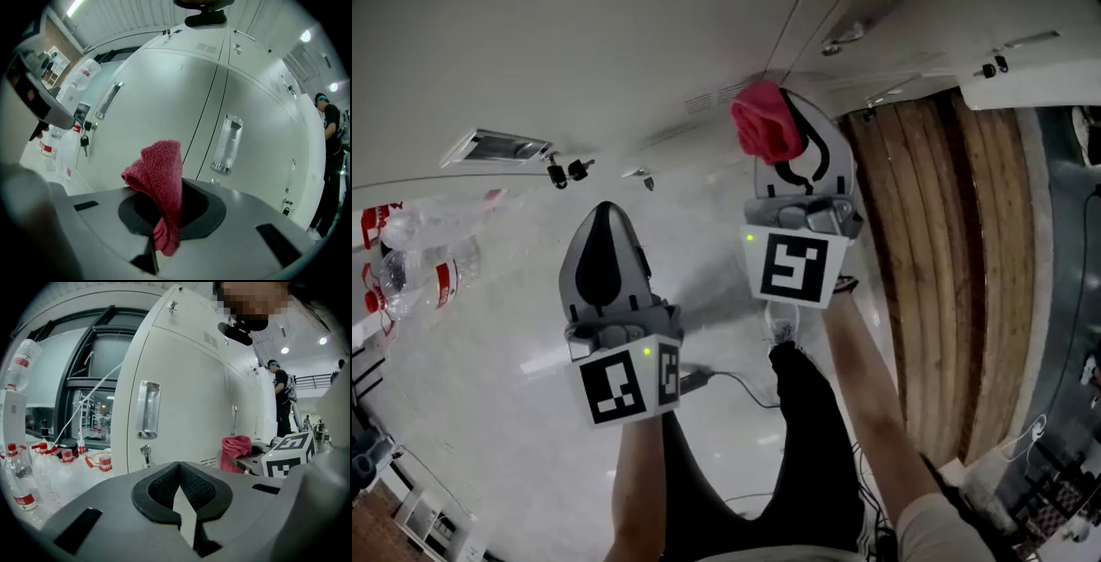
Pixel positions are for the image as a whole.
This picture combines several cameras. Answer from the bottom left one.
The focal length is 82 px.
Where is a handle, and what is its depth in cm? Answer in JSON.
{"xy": [148, 409], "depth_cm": 15.0}
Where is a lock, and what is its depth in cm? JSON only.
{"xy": [145, 453], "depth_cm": 14.7}
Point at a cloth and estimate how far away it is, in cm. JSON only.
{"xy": [236, 452], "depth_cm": 16.2}
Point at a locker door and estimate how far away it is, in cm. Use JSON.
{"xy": [186, 386], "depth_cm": 18.2}
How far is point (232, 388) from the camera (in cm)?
26.1
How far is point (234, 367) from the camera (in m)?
0.278
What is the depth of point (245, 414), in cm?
30.8
